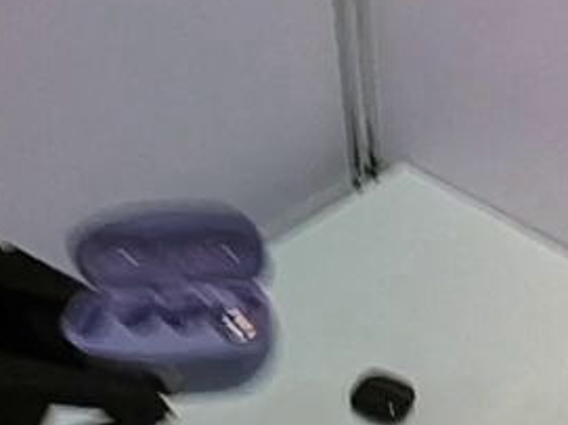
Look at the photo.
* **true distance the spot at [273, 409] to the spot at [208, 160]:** 11.7 inches
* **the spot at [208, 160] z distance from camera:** 31.2 inches
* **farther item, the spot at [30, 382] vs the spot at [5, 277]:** the spot at [5, 277]
